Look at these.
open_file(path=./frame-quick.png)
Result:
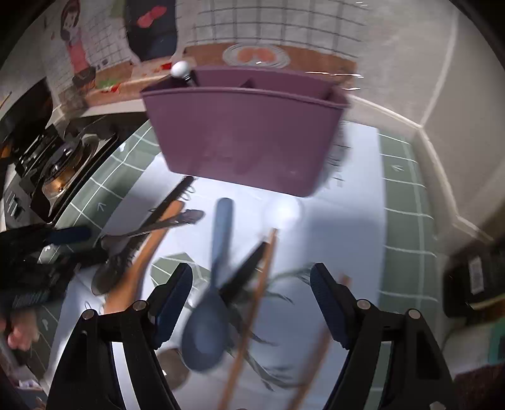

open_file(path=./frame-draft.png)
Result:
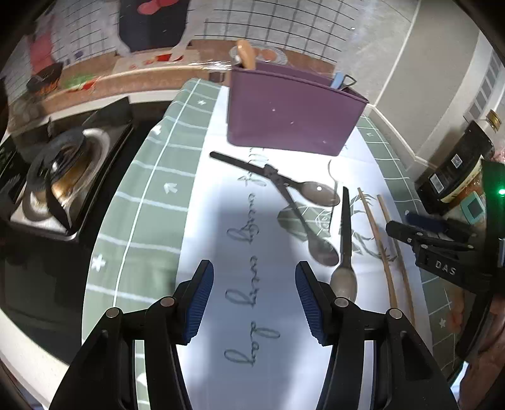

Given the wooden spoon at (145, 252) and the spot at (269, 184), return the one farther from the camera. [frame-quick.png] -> the spot at (269, 184)
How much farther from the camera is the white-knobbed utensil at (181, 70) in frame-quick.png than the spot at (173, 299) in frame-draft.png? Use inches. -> 3.3 in
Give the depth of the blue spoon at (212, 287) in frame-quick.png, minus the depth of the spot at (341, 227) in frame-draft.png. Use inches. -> -2.3 in
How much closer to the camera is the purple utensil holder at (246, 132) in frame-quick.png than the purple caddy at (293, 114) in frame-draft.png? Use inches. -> 2.5 in
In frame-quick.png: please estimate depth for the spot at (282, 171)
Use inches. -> about 7.0 in
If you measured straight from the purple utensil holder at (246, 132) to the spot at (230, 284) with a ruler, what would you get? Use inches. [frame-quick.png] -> about 5.0 in
